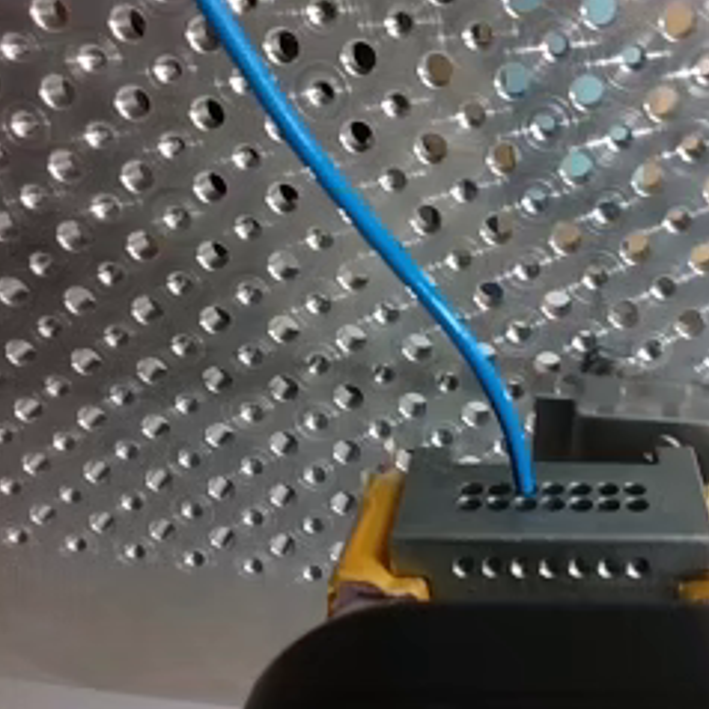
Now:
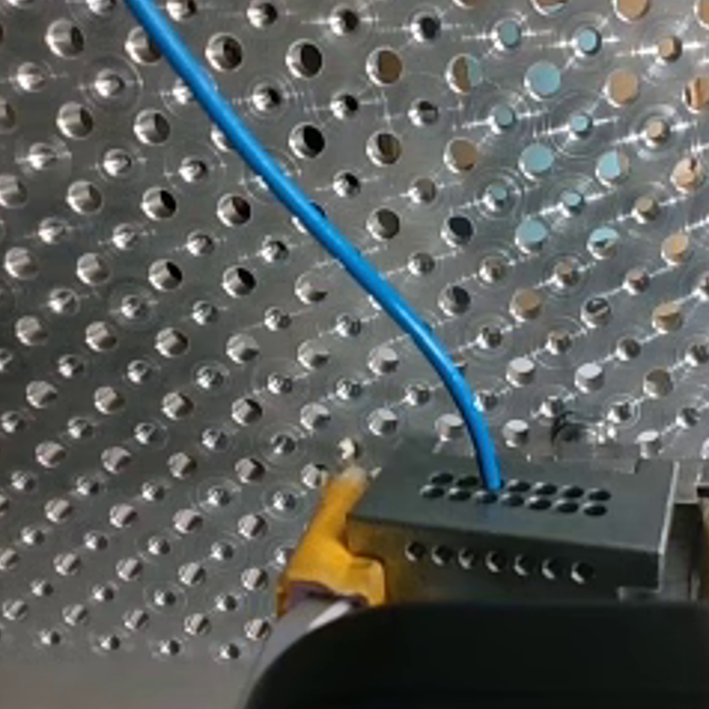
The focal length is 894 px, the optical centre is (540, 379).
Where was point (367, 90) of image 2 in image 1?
[423, 9]
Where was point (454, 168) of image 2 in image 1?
[504, 94]
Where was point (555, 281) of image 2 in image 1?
[596, 216]
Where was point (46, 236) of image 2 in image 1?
[92, 140]
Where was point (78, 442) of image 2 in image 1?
[114, 351]
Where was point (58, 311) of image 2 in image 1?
[100, 217]
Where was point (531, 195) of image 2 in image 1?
[579, 126]
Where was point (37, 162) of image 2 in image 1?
[87, 64]
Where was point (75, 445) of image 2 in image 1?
[111, 354]
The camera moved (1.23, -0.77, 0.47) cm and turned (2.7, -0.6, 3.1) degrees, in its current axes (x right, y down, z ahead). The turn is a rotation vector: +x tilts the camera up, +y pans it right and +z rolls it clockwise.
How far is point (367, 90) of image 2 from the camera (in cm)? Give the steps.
Match in image 1: (423, 9)
Lens distortion: small
Without the rotation = (423, 9) rotated by (-2.7, 0.6, -3.1) degrees = (416, 64)
Disparity in x = 416 - 367 = 49 px
Pixels from centre = 416 - 540 = -124 px
Depth = (focal length * move right - pixels from centre * move ahead) / disparity = (894 * 1.23 - (-124) * 0.47) / 49 = (1099.62 - (-58.28)) / 49 = 1157.9 / 49 = 23.6 cm
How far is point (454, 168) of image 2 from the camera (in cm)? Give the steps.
Match in image 1: (504, 94)
Lens distortion: small
Without the rotation = (504, 94) rotated by (-2.7, 0.6, -3.1) degrees = (500, 142)
Disparity in x = 500 - 454 = 46 px
Pixels from centre = 500 - 540 = -40 px
Depth = (focal length * move right - pixels from centre * move ahead) / disparity = (894 * 1.23 - (-40) * 0.47) / 46 = (1099.62 - (-18.8)) / 46 = 1118.42 / 46 = 24.3 cm
